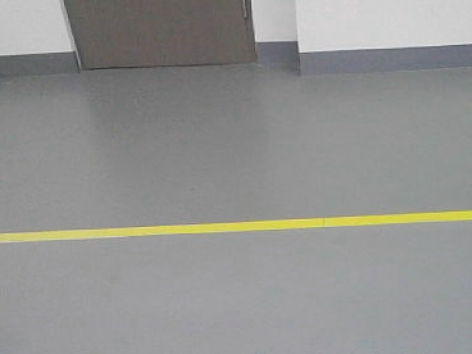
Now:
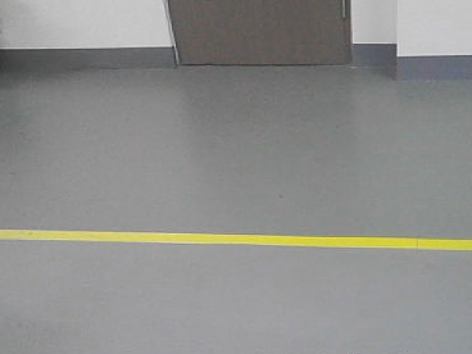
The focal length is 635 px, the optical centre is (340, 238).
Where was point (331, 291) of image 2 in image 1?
[245, 270]
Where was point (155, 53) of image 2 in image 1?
[56, 58]
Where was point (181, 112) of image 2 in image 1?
[87, 115]
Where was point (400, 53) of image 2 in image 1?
[302, 49]
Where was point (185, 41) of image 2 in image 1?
[86, 46]
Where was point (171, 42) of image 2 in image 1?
[71, 48]
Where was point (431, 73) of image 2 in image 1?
[333, 68]
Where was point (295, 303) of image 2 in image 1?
[211, 283]
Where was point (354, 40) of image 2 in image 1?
[257, 39]
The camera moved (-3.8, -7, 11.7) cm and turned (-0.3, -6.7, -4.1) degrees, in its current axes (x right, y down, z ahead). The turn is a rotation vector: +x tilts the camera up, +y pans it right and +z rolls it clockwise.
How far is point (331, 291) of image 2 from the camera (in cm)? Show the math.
Match in image 1: (245, 270)
Lens distortion: small
Without the rotation = (245, 270) rotated by (0.3, 6.7, 4.1) degrees = (318, 262)
Disparity in y = 262 - 291 = -29 px
Pixels from centre = 262 - 238 = 24 px
Depth = (focal length * move down - pixels from centre * move ahead) / disparity = (635 * (-7) - 24 * 11.7) / (-29) = (-4445 - 280.8) / (-29) = -4725.8 / (-29) = 163.0 cm
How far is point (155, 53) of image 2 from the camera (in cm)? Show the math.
Match in image 1: (56, 58)
Lens distortion: small
Without the rotation = (56, 58) rotated by (0.3, 6.7, 4.1) degrees = (154, 46)
Disparity in y = 46 - 53 = -7 px, too small to triangulate
Depth: about 334.8 cm
